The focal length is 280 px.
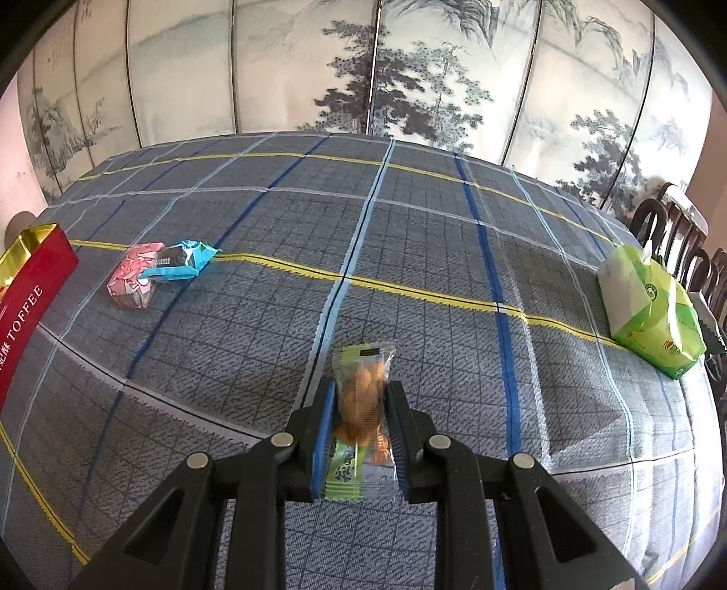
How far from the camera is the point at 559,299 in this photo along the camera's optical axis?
184 millimetres

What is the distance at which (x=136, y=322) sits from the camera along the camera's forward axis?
0.140m

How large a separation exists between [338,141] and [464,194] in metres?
0.217

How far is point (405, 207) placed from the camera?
24.3 cm

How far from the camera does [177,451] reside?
9.8 centimetres

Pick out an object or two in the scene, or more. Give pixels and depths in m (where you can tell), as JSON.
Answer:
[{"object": "clear snack packet", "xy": [361, 400]}, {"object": "plaid tablecloth", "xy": [455, 272], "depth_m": 0.189}]

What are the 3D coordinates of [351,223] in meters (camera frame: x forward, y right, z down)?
(0.217, -0.005, -0.072)

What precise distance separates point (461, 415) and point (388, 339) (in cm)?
5.6

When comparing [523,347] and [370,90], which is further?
[370,90]

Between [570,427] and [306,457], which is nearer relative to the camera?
[306,457]

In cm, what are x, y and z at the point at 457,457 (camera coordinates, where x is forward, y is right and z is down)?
(6.7, 2.8, 4.0)

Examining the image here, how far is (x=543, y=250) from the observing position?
227mm

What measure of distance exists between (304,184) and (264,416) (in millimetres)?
230

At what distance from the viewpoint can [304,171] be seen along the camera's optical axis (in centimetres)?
28.4

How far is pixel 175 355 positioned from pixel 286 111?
0.940m

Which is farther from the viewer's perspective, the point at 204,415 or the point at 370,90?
the point at 370,90

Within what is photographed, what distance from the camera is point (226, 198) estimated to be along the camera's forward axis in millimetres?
239

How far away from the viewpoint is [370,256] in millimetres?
192
